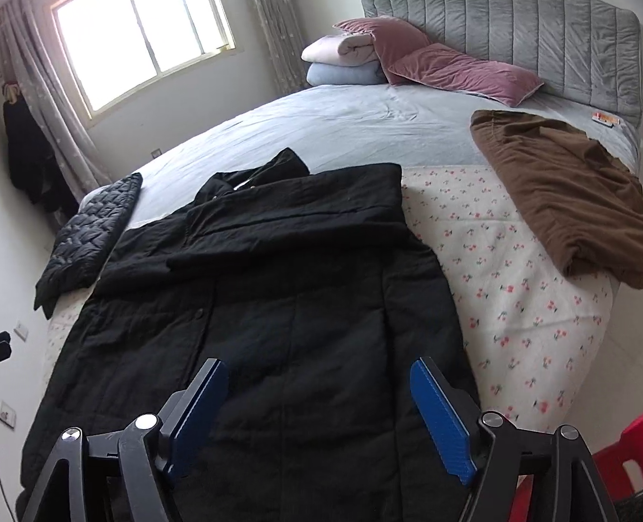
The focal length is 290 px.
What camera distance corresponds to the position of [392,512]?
148mm

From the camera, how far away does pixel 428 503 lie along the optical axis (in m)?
0.144

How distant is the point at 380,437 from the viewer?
0.638 feet

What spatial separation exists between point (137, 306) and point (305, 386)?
309mm

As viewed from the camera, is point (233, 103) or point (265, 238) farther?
point (233, 103)

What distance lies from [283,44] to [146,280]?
2417 millimetres

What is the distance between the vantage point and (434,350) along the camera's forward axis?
0.237m

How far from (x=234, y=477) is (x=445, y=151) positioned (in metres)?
0.674

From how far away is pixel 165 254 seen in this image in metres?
0.459

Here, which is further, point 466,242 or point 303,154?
point 303,154

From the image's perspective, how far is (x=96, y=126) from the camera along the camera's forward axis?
5.082 feet

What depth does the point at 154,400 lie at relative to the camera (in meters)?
0.256

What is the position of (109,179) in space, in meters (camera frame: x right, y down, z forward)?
(-1.534, -0.626, 1.663)

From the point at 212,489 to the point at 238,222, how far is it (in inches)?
14.21

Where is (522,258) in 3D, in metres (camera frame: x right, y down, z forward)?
(0.267, -0.009, 0.321)

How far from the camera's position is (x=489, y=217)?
390 millimetres

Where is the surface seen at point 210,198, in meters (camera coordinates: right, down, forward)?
(-0.228, -0.132, 0.564)

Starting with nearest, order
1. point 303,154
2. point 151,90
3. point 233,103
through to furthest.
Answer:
point 303,154 < point 151,90 < point 233,103

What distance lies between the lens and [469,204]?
42.3 centimetres

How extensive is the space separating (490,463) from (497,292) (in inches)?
11.66

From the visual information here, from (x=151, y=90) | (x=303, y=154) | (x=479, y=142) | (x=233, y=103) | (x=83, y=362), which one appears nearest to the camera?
(x=83, y=362)

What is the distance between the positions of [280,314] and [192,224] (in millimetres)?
272
